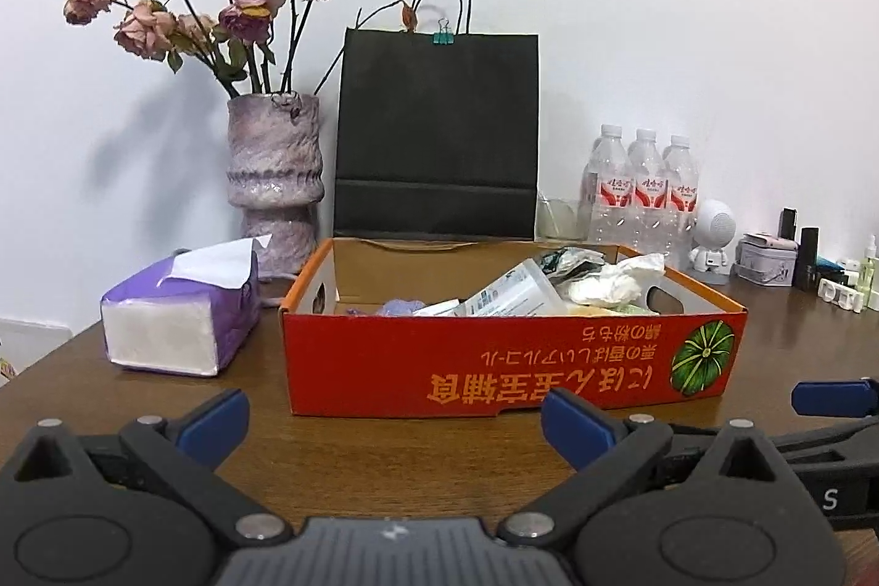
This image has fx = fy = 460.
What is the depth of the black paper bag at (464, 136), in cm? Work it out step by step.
Actual size ≈ 25.0 cm
Edge pixels: (338, 132), (537, 139)
Apparent size = sqrt((537 - 338)^2 + (139 - 132)^2) = 199 px
Depth = focal length * actual size / apparent size = 460 * 25.0 / 199 = 57.8 cm
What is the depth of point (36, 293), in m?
0.760
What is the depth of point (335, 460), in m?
0.242
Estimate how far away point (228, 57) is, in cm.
55.0
